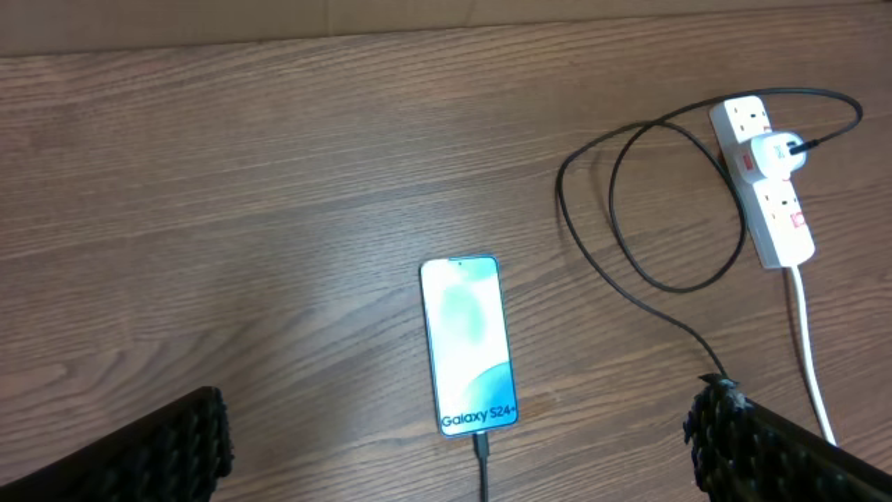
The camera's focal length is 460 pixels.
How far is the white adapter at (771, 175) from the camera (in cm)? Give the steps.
Physical size: about 20.2 cm
Endpoints: (745, 97), (801, 262)
Apparent size = sqrt((801 - 745)^2 + (262 - 97)^2) = 174 px
Distance from the camera = focal length * physical size / apparent size = 460 * 20.2 / 174 = 53.4 cm
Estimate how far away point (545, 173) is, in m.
0.48
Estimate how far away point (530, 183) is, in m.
0.47
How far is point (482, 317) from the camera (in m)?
0.42
